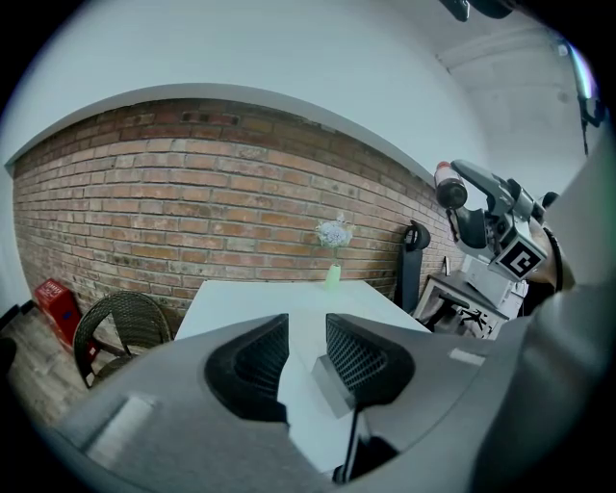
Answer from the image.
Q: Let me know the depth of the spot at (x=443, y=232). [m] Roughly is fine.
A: 1.09
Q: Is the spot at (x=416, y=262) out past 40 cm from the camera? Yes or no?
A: yes
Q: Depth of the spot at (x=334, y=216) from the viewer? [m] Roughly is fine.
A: 0.65
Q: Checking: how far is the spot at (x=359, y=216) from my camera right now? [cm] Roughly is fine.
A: 70
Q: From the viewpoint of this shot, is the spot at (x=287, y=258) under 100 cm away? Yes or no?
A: yes
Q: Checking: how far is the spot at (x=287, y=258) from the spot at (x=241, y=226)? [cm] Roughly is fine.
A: 23
